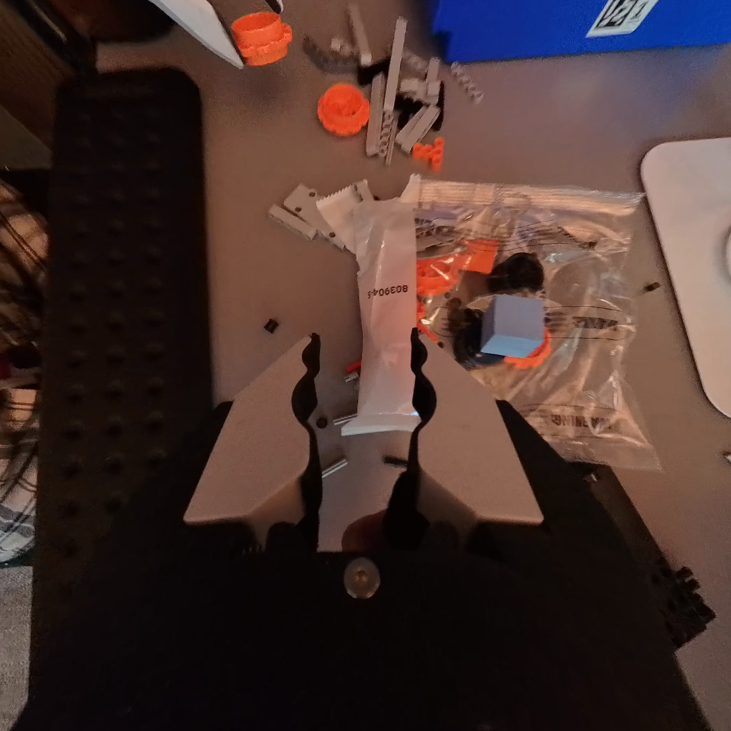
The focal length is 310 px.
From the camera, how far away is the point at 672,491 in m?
0.212

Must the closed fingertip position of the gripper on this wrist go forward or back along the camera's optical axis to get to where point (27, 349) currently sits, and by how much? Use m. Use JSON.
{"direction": "forward", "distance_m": 0.121}

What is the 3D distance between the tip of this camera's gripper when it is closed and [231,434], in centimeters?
8.7

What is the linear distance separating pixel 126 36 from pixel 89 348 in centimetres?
25.8

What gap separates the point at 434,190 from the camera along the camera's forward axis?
0.720 ft

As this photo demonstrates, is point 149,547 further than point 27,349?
No

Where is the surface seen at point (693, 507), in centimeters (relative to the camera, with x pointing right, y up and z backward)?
(22.5, -9.8, -21.1)

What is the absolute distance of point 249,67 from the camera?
0.823ft

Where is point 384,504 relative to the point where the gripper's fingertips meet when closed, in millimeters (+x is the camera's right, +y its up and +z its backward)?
(12, -107, -51)

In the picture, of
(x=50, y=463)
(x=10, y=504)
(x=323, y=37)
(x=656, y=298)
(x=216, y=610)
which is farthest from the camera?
(x=10, y=504)

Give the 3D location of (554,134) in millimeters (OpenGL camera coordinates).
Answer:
(156, 191, -254)

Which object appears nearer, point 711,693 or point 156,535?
point 156,535

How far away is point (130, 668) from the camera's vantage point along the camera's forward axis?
4.0 centimetres

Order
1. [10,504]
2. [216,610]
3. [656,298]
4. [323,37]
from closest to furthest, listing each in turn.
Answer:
[216,610] → [656,298] → [323,37] → [10,504]

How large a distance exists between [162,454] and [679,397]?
35.2 centimetres

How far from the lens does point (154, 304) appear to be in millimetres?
197

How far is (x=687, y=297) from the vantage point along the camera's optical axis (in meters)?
0.231

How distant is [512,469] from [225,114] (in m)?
0.317

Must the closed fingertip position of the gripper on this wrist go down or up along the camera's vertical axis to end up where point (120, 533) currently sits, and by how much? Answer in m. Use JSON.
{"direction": "down", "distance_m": 0.047}

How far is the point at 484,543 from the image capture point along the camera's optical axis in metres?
0.063

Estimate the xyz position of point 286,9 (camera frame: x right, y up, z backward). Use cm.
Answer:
(-6.7, 30.3, -26.1)

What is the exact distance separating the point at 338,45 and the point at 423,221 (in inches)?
6.82

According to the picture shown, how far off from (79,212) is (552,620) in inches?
11.95

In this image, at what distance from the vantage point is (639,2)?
23.1 centimetres

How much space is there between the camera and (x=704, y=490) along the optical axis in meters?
0.212

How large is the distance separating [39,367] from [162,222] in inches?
8.29
